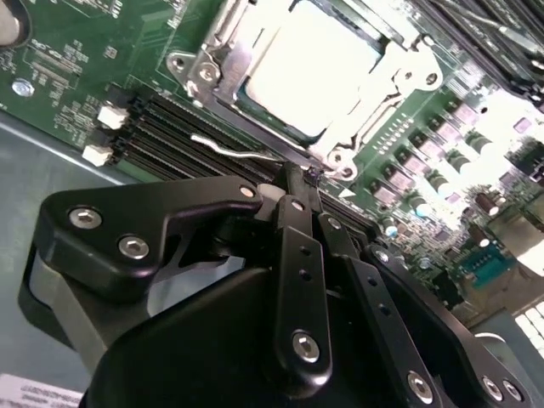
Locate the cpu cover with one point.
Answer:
[225,71]

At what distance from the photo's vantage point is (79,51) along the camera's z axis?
139 millimetres

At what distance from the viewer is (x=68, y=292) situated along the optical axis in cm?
6.8

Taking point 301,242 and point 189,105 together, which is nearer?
point 301,242

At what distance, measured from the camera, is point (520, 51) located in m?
0.138

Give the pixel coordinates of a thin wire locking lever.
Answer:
[219, 150]

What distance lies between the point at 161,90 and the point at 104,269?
0.105 metres

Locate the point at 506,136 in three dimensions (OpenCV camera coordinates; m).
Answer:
(0.115, -0.032, 0.162)

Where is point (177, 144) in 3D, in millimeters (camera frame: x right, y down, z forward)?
(-44, -27, 158)

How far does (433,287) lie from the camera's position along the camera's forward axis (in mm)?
217

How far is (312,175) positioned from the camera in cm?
15.6

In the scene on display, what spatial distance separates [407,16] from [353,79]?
0.102 feet

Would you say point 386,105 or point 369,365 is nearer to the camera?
point 369,365

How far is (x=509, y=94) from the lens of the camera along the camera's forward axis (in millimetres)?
151

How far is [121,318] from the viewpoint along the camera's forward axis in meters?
0.067

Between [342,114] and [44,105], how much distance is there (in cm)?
13.4

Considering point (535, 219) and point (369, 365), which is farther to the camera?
point (535, 219)

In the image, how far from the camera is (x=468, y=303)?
19.3 cm

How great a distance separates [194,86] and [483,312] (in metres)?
0.200
